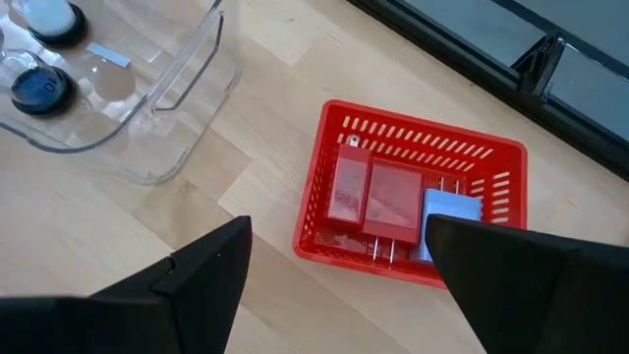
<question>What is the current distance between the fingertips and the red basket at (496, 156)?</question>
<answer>about 7.4 inches</answer>
